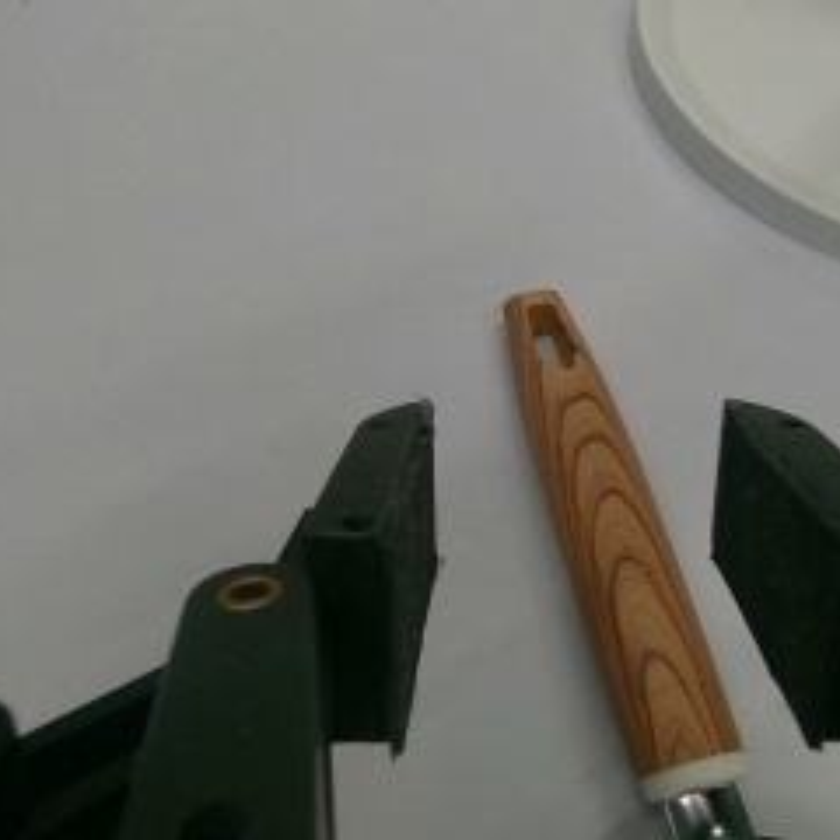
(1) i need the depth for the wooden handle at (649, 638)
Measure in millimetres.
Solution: 140 millimetres
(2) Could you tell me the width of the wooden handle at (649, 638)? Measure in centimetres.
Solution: 2.1 centimetres
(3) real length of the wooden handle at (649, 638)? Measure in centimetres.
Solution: 11.1 centimetres
